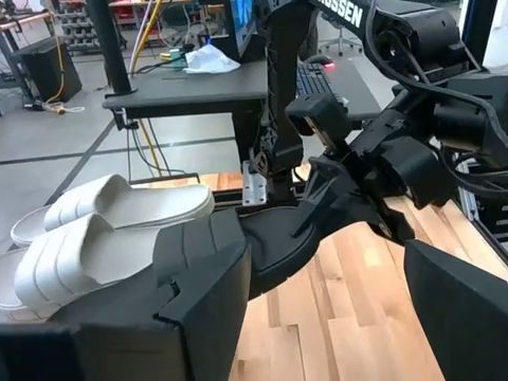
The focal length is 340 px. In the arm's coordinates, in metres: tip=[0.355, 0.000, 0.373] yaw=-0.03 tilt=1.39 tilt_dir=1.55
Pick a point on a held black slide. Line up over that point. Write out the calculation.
Held black slide: pixel (293, 242)
Spot straight below the gripper: below the image
Offset right in the image ≈ -0.023 m
Offset up in the image ≈ 0.160 m
Image right, in the arm's axes = (cos(yaw), sin(yaw)) = (cos(-0.03), sin(-0.03)) = (1.000, -0.030)
Image up, in the arm's axes = (-sin(yaw), cos(yaw)) = (0.030, 1.000)
Move = offset right · image right + offset up · image up = -0.023 · (1.000, -0.030) + 0.160 · (0.030, 1.000) = (-0.018, 0.161) m
Goal = tip + move = (0.355, 0.000) + (-0.018, 0.161) = (0.337, 0.161) m
Length of the move = √((-0.018)² + 0.161²) = 0.162 m
Lined up before moving (within 0.02 m)? 0.162 ≥ 0.02, so no
